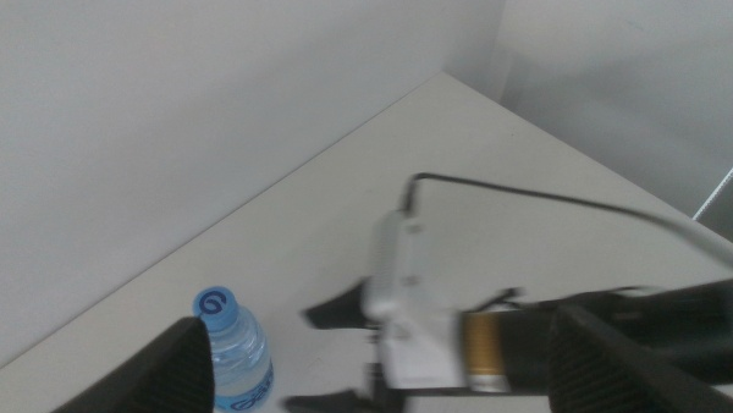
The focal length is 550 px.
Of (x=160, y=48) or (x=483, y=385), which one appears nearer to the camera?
(x=483, y=385)

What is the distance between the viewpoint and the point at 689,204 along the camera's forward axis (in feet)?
2.77

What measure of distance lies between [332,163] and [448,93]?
0.21 m

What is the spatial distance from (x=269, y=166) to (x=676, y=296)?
0.49m

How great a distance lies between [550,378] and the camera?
0.388 ft

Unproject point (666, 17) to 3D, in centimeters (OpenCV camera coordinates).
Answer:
(37.5, -23.7, 70.2)

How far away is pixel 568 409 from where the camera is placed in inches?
4.31

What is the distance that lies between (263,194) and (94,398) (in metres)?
0.63

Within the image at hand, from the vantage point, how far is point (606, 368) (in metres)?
0.09

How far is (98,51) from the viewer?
43.3 centimetres

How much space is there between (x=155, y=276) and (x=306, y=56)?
0.988ft

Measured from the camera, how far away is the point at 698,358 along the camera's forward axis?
286 mm

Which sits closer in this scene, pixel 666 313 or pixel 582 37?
pixel 666 313

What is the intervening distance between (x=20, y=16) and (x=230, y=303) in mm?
244

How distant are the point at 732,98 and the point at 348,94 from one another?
0.48 m

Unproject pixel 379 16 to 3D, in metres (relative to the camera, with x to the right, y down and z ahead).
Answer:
(0.015, -0.227, 0.666)

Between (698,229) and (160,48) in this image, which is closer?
(160,48)

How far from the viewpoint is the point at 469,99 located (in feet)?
2.65

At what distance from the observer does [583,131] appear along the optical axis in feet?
2.97

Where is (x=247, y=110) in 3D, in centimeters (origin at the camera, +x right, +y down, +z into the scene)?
(-12.8, -10.3, 59.6)

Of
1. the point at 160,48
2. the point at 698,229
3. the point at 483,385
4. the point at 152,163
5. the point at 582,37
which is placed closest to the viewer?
the point at 483,385

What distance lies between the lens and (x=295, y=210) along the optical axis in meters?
0.69

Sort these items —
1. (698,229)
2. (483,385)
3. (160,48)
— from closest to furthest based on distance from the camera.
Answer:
(483,385) → (160,48) → (698,229)
